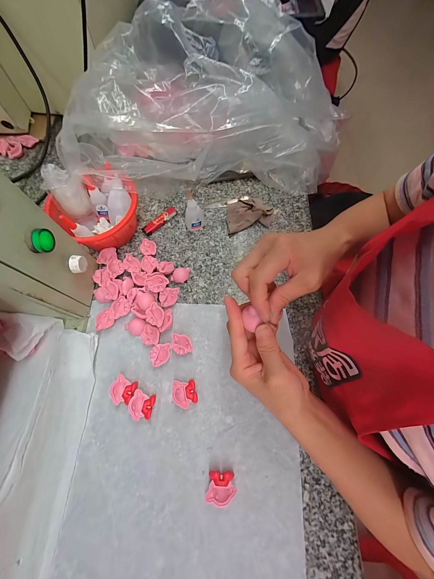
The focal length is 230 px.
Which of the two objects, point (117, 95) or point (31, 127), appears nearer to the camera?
point (117, 95)

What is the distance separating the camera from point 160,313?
1.190 feet

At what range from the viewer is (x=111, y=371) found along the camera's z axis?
35.2cm

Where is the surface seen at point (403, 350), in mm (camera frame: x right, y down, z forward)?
(133, 43, 165)

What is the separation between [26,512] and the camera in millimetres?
282

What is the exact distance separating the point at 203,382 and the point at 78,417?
0.182 meters

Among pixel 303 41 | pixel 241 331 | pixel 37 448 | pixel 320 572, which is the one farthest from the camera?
pixel 303 41

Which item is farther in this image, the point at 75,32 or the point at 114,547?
the point at 75,32

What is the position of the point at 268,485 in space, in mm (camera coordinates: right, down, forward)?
(66, 251, 297)

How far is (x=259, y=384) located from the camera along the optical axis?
22.8 centimetres

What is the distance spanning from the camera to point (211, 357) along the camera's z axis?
35.7cm

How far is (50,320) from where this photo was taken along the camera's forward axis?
34.7 cm

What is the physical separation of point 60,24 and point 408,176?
63.5cm

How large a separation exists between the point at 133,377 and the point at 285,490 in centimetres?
25.3

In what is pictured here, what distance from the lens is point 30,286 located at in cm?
26.7

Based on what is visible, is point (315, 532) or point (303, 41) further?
point (303, 41)

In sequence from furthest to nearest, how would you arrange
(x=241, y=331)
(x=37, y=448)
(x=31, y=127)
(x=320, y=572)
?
(x=31, y=127), (x=37, y=448), (x=320, y=572), (x=241, y=331)

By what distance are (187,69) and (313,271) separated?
1.354 feet

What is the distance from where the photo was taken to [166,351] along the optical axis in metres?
0.350

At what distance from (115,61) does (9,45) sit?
232 millimetres

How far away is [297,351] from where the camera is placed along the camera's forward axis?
0.357m

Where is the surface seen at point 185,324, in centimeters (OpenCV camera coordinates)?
(-5.2, 5.6, 37.6)

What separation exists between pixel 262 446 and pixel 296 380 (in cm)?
15.2
